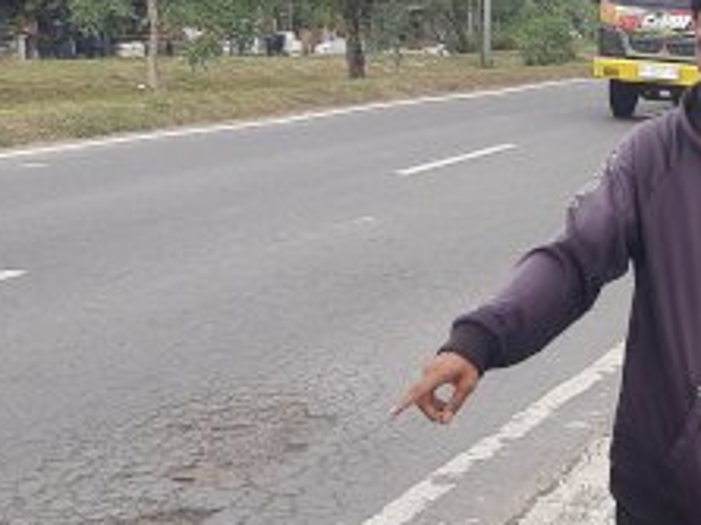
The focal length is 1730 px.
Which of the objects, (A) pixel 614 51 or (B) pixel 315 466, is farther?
(A) pixel 614 51

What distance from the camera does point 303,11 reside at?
3465 cm

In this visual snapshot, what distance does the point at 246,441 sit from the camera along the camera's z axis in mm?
6107

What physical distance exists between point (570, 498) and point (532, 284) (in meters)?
2.69

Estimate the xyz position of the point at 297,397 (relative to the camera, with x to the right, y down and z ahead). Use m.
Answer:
(-0.20, 0.52, 6.73)

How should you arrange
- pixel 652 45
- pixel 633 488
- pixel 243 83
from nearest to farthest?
pixel 633 488 → pixel 652 45 → pixel 243 83

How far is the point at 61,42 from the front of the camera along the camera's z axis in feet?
171

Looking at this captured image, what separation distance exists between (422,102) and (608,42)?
4.14 m

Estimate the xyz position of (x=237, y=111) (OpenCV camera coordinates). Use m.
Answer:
(-1.30, -1.78, 21.22)

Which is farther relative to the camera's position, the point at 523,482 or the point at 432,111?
the point at 432,111

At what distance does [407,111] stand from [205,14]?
476 cm

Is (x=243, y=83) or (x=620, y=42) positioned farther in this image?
(x=243, y=83)

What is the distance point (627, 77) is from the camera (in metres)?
21.2

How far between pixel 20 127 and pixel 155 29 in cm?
914

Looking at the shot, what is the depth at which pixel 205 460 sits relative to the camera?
5.86 meters

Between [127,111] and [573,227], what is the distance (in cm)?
1718

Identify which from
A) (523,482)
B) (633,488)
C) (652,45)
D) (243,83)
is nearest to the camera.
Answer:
(633,488)

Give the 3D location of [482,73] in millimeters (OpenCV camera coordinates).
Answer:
(2383, -3403, 31578)

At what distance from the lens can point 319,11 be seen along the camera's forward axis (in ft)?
108

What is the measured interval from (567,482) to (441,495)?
0.43m

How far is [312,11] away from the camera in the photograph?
33.2 metres

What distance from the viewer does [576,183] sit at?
1403 centimetres

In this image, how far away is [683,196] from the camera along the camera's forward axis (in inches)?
110
